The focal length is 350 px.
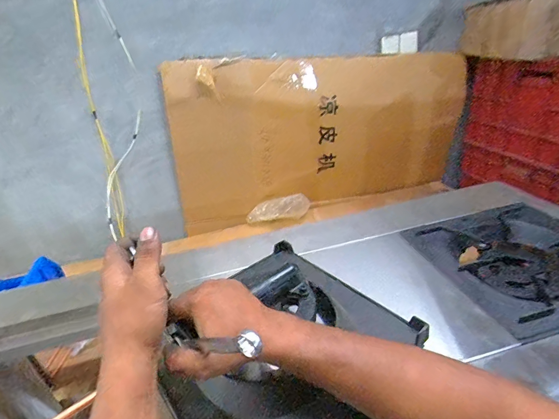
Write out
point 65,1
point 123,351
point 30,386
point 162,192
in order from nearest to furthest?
1. point 123,351
2. point 30,386
3. point 65,1
4. point 162,192

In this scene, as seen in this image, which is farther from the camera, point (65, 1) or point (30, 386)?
point (65, 1)

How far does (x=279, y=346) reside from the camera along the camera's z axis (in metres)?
0.337

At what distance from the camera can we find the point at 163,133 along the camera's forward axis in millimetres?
1202

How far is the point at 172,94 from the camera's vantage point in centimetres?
118.7

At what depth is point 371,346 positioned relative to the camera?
0.345 meters

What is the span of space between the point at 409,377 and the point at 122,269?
28.8cm

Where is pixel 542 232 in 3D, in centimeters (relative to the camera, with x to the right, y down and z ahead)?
(50.3, 4.5, 66.1)

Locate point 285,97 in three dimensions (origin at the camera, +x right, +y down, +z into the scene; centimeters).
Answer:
(2.1, -41.9, 128.9)

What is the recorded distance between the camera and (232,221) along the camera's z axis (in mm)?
1503

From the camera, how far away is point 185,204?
4.716 feet

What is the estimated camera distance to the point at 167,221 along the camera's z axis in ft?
4.491

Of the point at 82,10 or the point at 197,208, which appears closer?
the point at 82,10

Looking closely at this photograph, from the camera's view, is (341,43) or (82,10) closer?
(82,10)

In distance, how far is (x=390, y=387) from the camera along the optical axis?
1.063 ft

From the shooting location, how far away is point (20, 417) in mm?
658

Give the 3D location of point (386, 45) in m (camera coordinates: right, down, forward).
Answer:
(0.464, -0.713, 1.497)

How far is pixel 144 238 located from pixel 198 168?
1.084 metres

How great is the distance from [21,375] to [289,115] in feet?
3.659

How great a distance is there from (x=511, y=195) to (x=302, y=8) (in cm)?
89.1

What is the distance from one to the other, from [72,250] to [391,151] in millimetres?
1279

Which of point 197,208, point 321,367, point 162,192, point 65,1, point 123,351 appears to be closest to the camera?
point 123,351

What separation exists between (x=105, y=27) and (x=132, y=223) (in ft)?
2.182
